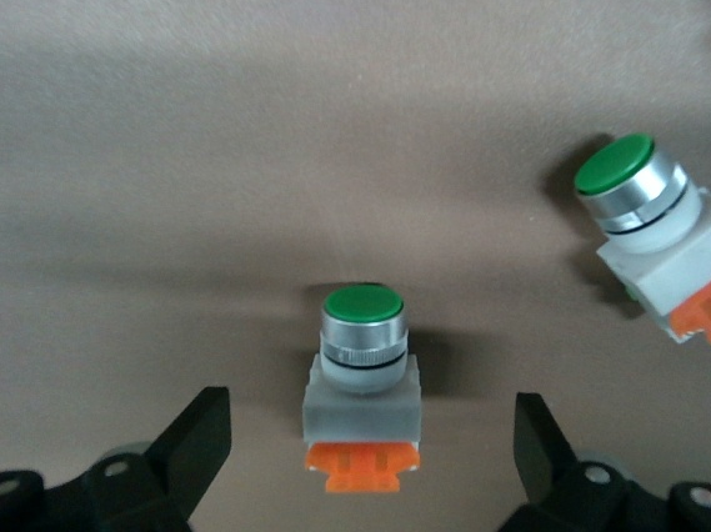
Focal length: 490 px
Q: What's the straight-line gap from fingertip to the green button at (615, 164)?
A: around 0.112m
